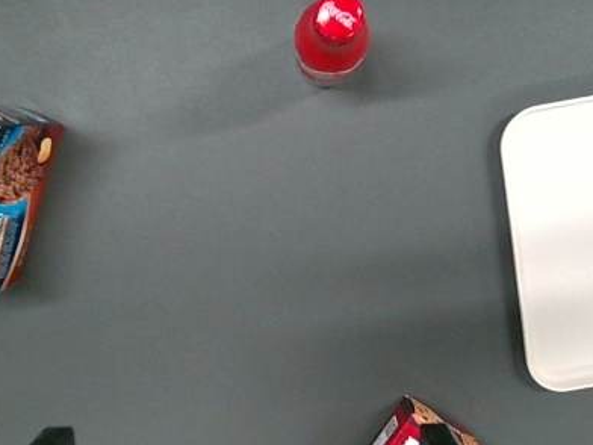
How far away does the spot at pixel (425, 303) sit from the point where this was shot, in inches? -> approximately 20.3 in
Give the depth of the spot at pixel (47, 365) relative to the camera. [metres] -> approximately 0.516 m
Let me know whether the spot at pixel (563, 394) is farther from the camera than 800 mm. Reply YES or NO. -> NO
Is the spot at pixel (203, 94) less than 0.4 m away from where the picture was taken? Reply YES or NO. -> NO
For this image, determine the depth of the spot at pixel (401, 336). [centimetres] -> approximately 51.7 cm
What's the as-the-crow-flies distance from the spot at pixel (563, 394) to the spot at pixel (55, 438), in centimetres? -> approximately 50.6 cm
